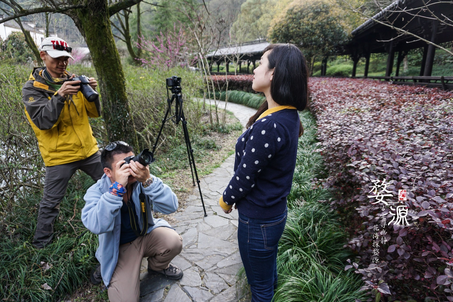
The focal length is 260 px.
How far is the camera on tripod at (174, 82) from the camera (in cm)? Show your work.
Endpoints: (165, 80), (181, 80)
Physical size ~ 19.3 cm
Size in the image = 181 - 165 = 16 px
Depth = focal length * physical size / size in the image = 260 * 19.3 / 16 = 313.6 cm
